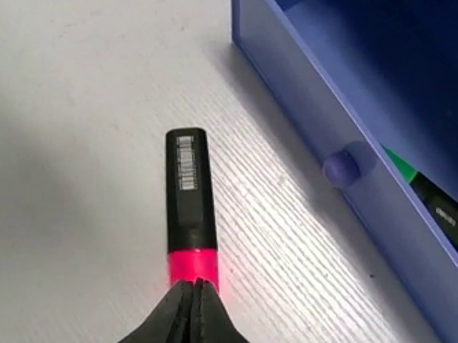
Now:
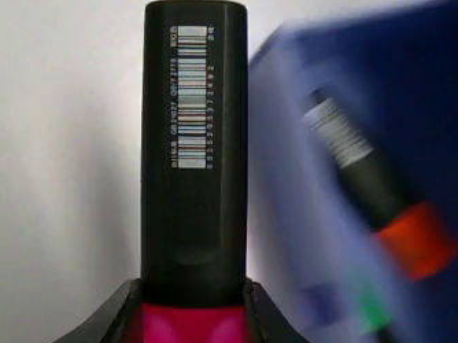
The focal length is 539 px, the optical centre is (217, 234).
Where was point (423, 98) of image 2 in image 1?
[388, 4]
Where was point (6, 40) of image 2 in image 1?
[58, 66]
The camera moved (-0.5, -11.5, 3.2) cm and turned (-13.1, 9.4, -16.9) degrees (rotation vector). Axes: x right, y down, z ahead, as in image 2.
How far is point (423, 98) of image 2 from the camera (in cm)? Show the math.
Same point in image 1: (388, 4)
Lens distortion: small
Without the rotation = (388, 4) rotated by (13.1, -9.4, 16.9) degrees = (391, -87)
Parallax in y = -87 - 98 = -185 px
Pixels from centre = -87 - 234 = -321 px
Depth = (focal length * move down - pixels from centre * move ahead) / parallax = (539 * (-11.5) - (-321) * 3.2) / (-185) = (-6198.5 - (-1027.2)) / (-185) = -5171.3 / (-185) = 28.0 cm
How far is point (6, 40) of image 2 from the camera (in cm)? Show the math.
Same point in image 1: (58, 66)
Lens distortion: small
Without the rotation = (58, 66) rotated by (13.1, -9.4, 16.9) degrees = (19, -160)
Parallax in y = -160 - 40 = -200 px
Pixels from centre = -160 - 234 = -394 px
Depth = (focal length * move down - pixels from centre * move ahead) / parallax = (539 * (-11.5) - (-394) * 3.2) / (-200) = (-6198.5 - (-1260.8)) / (-200) = -4937.7 / (-200) = 24.7 cm
